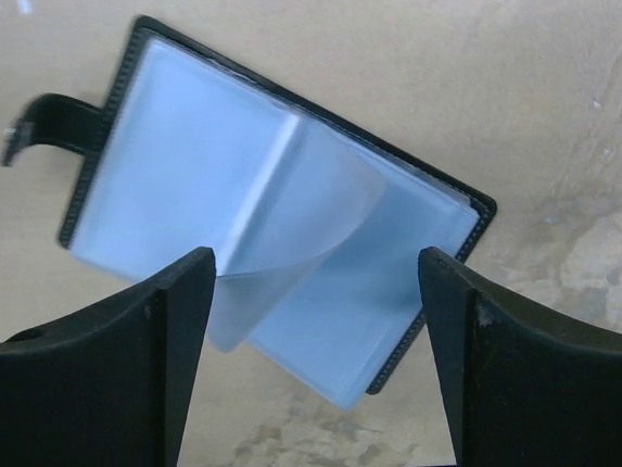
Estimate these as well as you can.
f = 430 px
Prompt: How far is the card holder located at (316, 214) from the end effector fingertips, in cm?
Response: 3.0 centimetres away.

